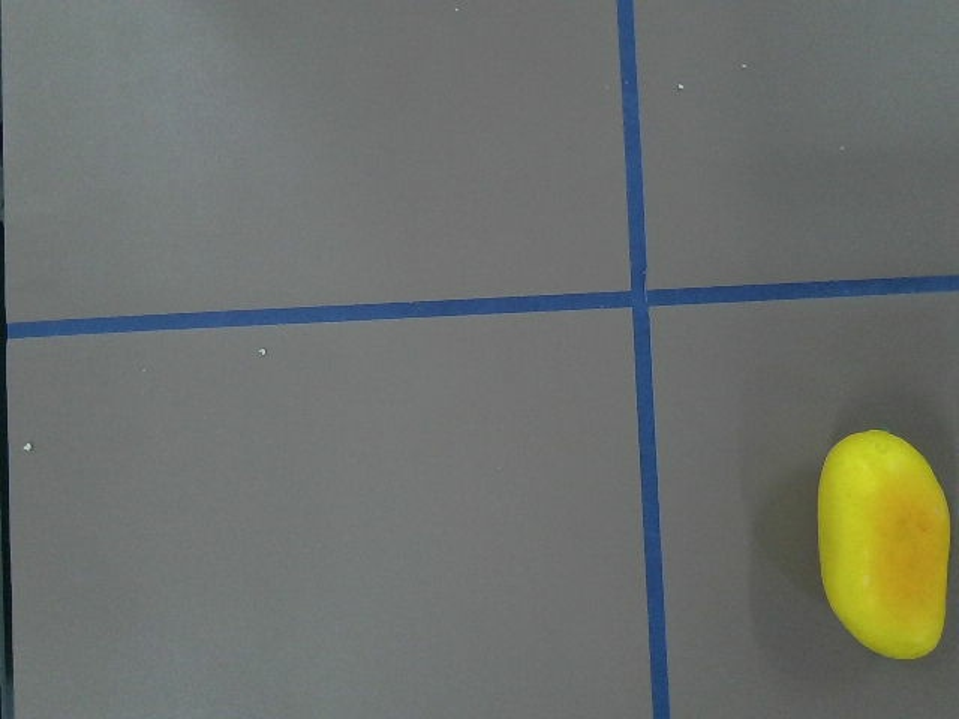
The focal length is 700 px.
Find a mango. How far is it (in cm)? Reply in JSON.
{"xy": [884, 542], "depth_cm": 35.5}
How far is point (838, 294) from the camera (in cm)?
41.3
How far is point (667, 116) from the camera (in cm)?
42.2
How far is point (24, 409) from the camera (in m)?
0.442
